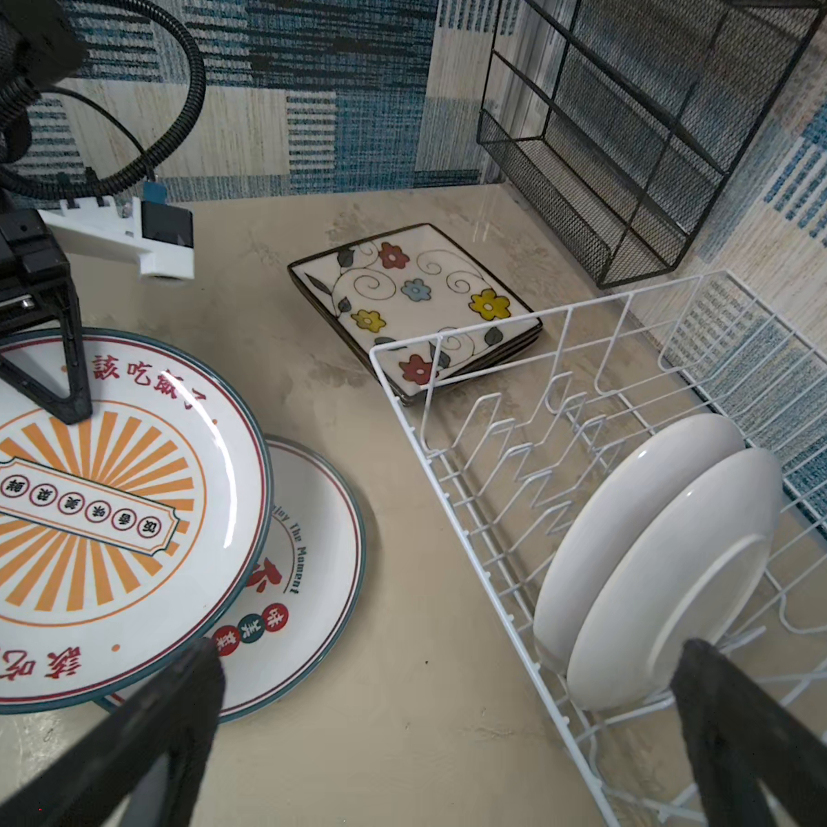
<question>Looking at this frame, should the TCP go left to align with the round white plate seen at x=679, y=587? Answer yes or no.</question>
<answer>No.</answer>
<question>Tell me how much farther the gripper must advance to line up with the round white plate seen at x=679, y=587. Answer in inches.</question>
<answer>4.9 in.</answer>
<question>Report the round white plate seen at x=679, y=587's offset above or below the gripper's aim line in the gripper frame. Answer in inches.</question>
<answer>4.1 in down.</answer>
